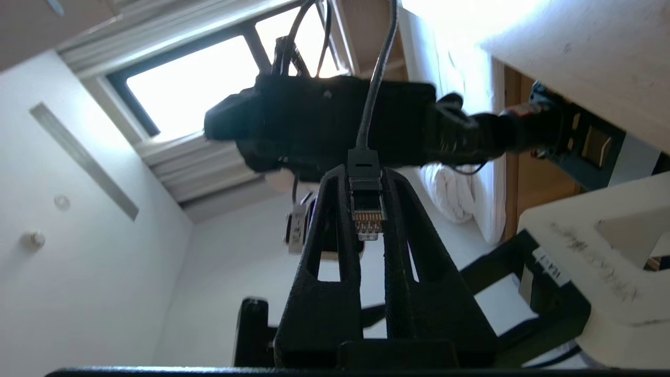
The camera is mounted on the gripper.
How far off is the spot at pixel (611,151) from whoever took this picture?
The range from the camera to the spot at pixel (611,151) is 1.6ft.
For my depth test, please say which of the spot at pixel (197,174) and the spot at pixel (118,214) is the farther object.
Of the spot at pixel (197,174) and the spot at pixel (118,214), the more remote from the camera is the spot at pixel (197,174).
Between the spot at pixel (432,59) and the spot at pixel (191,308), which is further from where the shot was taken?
Of the spot at pixel (191,308) and the spot at pixel (432,59), the more remote from the camera is the spot at pixel (191,308).
